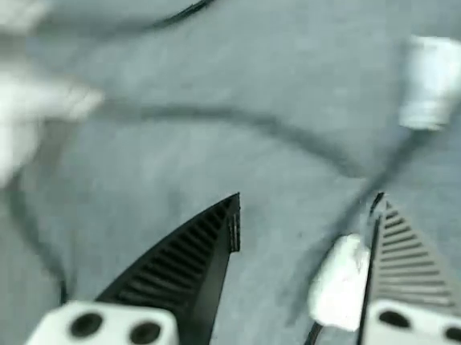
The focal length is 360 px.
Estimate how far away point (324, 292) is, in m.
0.20
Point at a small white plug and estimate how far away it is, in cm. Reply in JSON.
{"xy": [340, 282], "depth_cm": 19.4}
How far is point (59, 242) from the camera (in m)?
0.21
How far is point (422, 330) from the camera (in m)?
0.07
